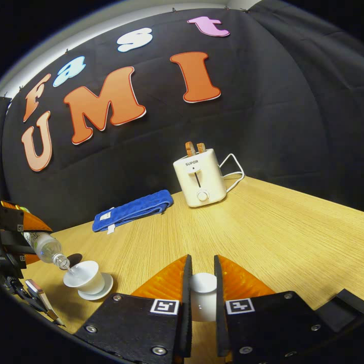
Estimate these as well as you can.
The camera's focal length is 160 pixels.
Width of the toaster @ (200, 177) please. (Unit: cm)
12.3 cm
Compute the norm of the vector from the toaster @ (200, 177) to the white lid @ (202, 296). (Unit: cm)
37.8 cm
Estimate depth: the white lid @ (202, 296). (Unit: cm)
7.9 cm
